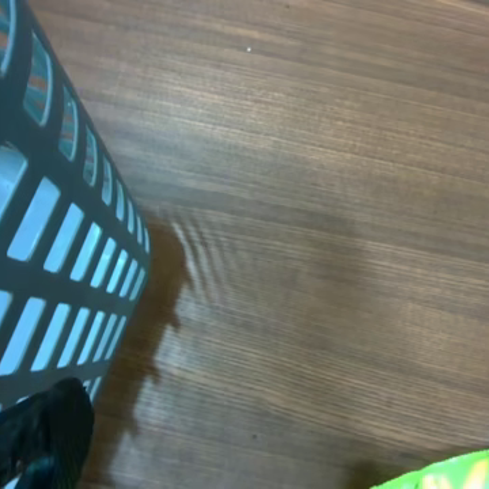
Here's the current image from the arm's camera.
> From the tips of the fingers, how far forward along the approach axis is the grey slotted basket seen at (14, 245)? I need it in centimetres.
4.5 centimetres
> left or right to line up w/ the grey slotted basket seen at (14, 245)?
left
